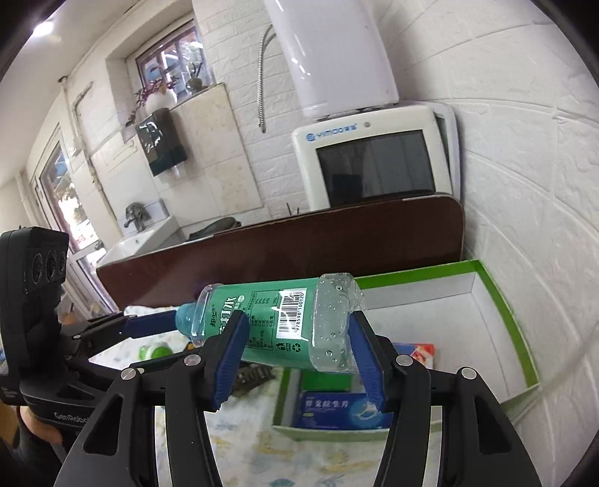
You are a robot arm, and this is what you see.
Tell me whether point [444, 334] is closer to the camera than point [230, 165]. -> Yes.
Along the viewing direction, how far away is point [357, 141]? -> 11 in.
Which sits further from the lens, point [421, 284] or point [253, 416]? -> Point [421, 284].
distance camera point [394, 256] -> 12 in.
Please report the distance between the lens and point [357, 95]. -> 11 in.
